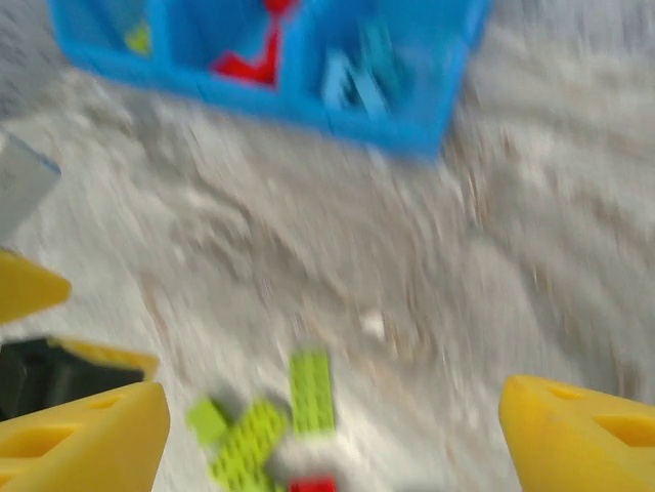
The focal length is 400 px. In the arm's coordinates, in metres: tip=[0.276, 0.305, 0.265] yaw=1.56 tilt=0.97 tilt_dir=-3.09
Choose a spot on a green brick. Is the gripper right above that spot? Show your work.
Green brick: pixel (312, 404)
Going straight down, the gripper lands at: (363, 453)
Offset right in the image ≈ -0.036 m
Offset up in the image ≈ 0.035 m
Image right, in the arm's axes = (cos(yaw), sin(yaw)) = (cos(1.56), sin(1.56)) = (0.011, 1.000)
Image up, in the arm's axes = (-sin(yaw), cos(yaw)) = (-1.000, 0.011)
Move = offset right × image right + offset up × image up = -0.036 × (0.011, 1.000) + 0.035 × (-1.000, 0.011) = (-0.035, -0.036) m
Target = tip + move = (0.276, 0.305) + (-0.035, -0.036) = (0.241, 0.269) m
Length of the move = √((-0.035)² + (-0.036)²) = 0.050 m
Lined up (within 0.02 m)? 0.050 ≥ 0.02, so no
